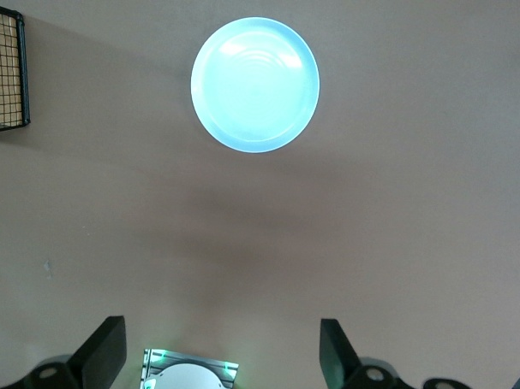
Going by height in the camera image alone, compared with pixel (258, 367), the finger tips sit higher.
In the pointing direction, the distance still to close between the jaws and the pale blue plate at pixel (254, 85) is 0.352 m.
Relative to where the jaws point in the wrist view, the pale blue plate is 0.199 m up.
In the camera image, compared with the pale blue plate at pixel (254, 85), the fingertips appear lower.
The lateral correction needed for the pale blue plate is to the right.
